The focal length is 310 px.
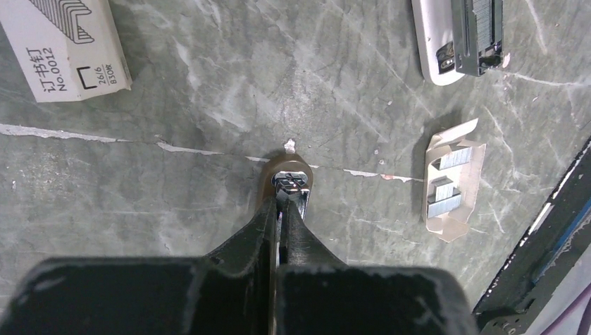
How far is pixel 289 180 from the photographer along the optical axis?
0.525ft

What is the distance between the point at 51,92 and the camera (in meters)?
0.097

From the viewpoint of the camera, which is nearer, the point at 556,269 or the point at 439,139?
the point at 439,139

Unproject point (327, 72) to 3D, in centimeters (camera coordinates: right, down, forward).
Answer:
(1.6, -4.6, 14.8)

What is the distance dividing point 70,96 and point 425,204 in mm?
200

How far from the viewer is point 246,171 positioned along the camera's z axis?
0.512 ft

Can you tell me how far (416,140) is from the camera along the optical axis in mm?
186

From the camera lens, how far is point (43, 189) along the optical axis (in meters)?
0.127

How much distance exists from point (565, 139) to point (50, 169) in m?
0.336

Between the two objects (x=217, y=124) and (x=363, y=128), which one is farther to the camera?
(x=363, y=128)

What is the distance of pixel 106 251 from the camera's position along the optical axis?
0.149 metres

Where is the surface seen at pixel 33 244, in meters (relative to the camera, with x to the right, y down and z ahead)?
(-0.118, 0.035, 0.135)

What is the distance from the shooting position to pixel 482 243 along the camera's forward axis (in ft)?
0.868

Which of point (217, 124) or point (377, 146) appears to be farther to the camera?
point (377, 146)

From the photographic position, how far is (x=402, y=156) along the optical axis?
18.8 cm

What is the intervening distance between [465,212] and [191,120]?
192 mm

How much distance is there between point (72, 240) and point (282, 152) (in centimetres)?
10.8

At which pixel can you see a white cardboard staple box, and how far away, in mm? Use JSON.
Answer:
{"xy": [59, 51], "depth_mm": 92}
